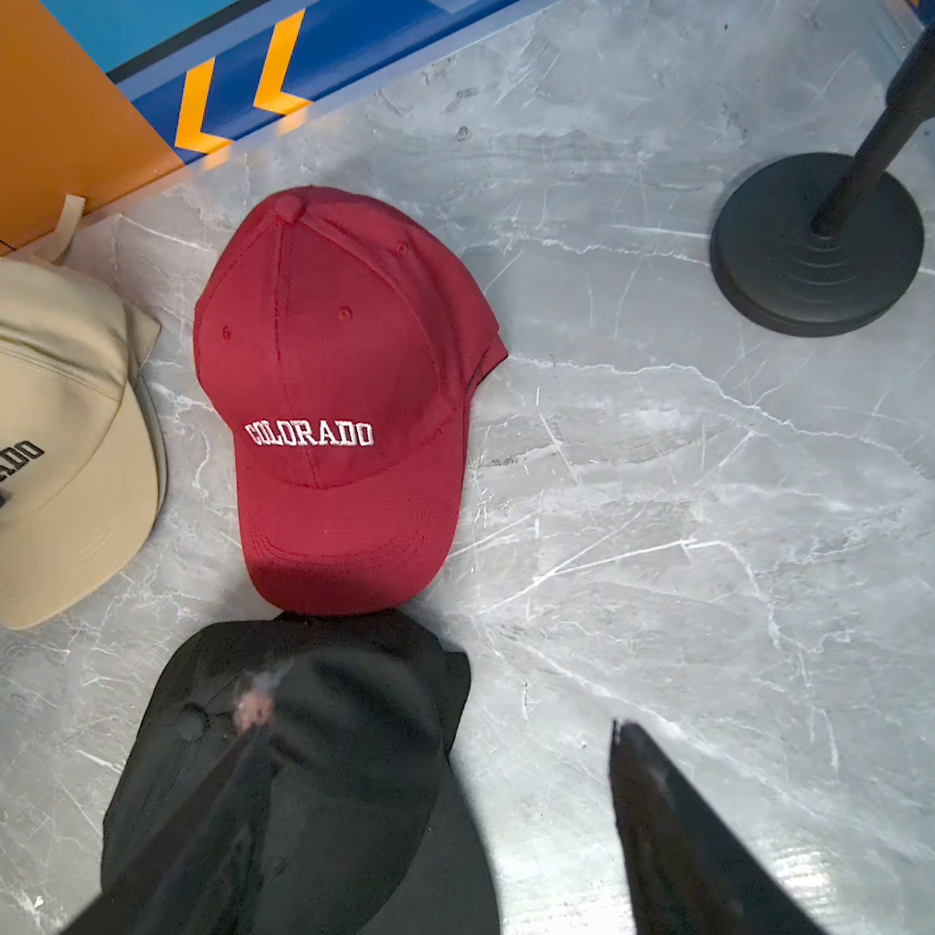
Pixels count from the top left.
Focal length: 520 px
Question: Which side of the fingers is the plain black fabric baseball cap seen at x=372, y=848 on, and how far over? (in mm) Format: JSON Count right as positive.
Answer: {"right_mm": -34}

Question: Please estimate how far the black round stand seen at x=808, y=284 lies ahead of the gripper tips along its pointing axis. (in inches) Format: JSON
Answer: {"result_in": 10.5}

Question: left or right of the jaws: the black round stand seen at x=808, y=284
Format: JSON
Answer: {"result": "right"}

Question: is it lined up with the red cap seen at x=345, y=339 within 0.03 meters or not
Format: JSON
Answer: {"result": false}

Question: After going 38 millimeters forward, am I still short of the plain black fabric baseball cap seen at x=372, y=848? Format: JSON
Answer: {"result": true}

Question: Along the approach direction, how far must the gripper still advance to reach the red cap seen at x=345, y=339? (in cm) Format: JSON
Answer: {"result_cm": 21.9}

